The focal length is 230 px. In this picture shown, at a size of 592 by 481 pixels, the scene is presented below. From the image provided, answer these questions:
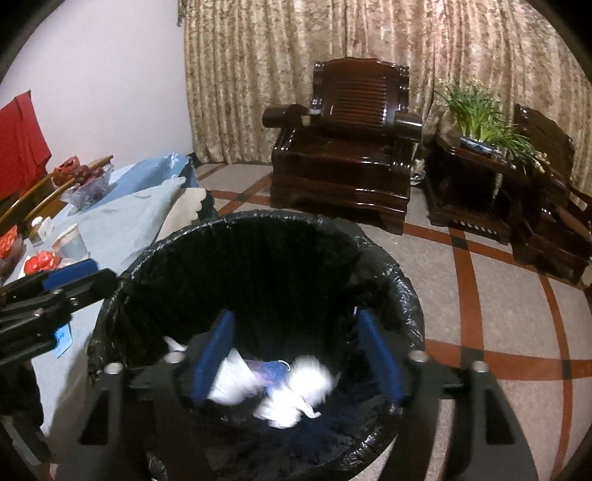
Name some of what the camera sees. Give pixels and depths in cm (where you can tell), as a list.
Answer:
- black bag (278, 216): 30.4 cm
- fruit bowl (87, 185)

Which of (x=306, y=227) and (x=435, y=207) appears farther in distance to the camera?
(x=435, y=207)

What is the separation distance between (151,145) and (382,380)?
2.537 metres

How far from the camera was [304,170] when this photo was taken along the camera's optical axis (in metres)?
1.171

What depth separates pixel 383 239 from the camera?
1.102 m

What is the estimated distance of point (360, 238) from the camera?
0.256 m

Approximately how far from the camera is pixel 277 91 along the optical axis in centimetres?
167.3

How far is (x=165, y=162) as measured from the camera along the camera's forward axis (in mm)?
859

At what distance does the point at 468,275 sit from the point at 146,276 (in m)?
1.197

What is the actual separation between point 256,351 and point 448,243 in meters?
1.149

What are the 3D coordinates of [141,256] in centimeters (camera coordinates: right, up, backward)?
(-20.6, -0.6, -25.3)

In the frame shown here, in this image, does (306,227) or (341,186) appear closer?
(306,227)

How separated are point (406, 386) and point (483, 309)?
3.358ft

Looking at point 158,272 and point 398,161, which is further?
point 398,161

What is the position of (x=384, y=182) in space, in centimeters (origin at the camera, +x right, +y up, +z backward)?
(43.5, 34.5, -102.5)

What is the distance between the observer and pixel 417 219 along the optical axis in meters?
1.237

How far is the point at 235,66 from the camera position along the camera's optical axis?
5.167 feet

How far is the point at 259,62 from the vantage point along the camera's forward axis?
151.6cm
